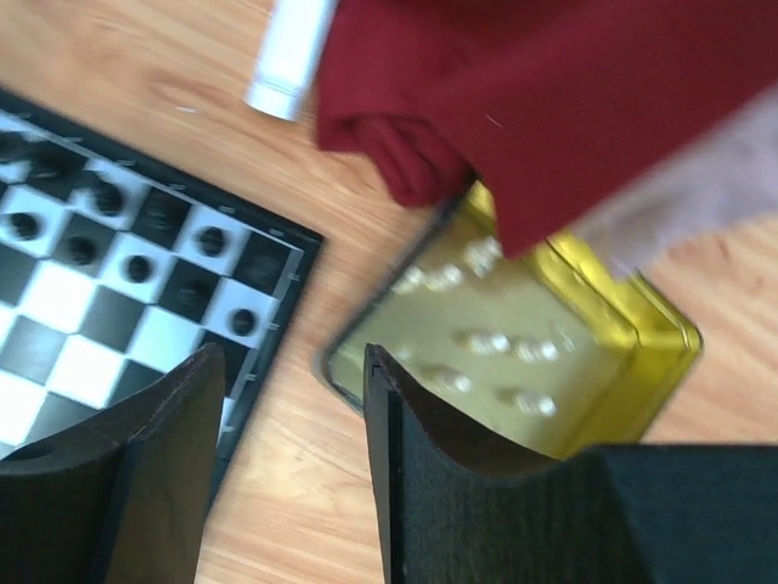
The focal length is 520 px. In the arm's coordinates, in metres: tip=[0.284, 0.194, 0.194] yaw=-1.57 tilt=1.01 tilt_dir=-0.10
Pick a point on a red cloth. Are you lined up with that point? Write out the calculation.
Red cloth: at (542, 91)
Spot straight below the gripper: (258, 358)
Offset right in the picture ≈ 0.091 m
Offset up in the picture ≈ 0.095 m
Picture right, in the arm's axes = (cos(yaw), sin(yaw)) = (cos(-1.57), sin(-1.57)) = (0.001, -1.000)
Picture up, in the arm's axes = (-sin(yaw), cos(yaw)) = (1.000, 0.001)
Move = offset right × picture right + offset up × picture up = 0.091 × (0.001, -1.000) + 0.095 × (1.000, 0.001) = (0.095, -0.091) m
New position = tip + move = (0.284, 0.194) + (0.095, -0.091) = (0.379, 0.103) m
Distance to move = √(0.095² + (-0.091)²) = 0.132 m
Lined up (within 0.02 m)? 0.132 ≥ 0.02, so no
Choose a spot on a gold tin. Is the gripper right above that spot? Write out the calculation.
Gold tin: at (570, 396)
Spot straight below the gripper: (258, 358)
Offset right in the picture ≈ 0.209 m
Offset up in the picture ≈ -0.024 m
Picture right, in the arm's axes = (cos(yaw), sin(yaw)) = (cos(-1.57), sin(-1.57)) = (0.001, -1.000)
Picture up, in the arm's axes = (-sin(yaw), cos(yaw)) = (1.000, 0.001)
Move = offset right × picture right + offset up × picture up = 0.209 × (0.001, -1.000) + (-0.024) × (1.000, 0.001) = (-0.024, -0.209) m
New position = tip + move = (0.284, 0.194) + (-0.024, -0.209) = (0.260, -0.015) m
Distance to move = √((-0.024)² + (-0.209)²) = 0.210 m
Lined up (within 0.02 m)? 0.210 ≥ 0.02, so no
